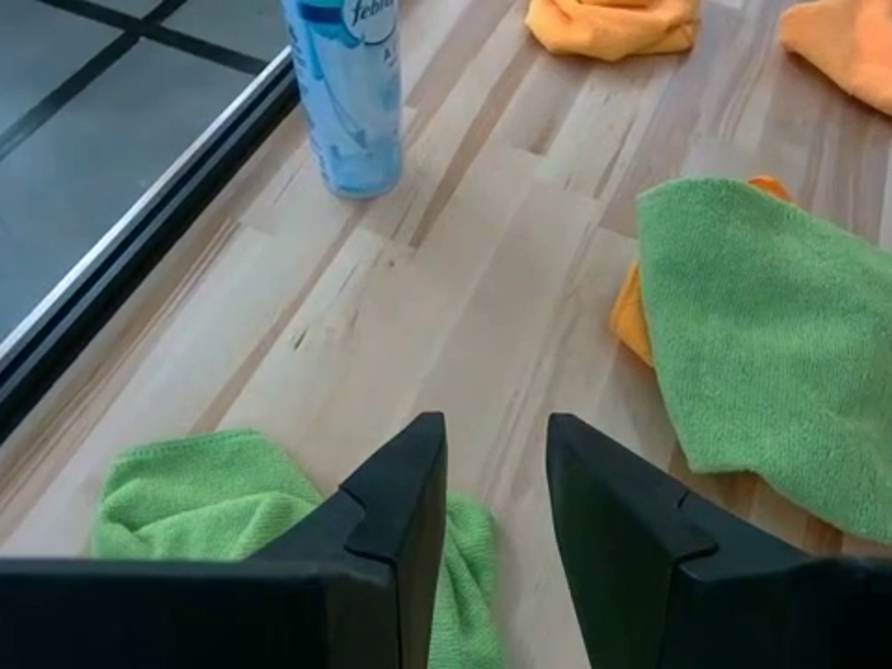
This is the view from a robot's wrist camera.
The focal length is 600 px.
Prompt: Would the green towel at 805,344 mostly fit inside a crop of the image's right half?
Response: yes

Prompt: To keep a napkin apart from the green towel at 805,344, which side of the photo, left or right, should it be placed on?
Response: left

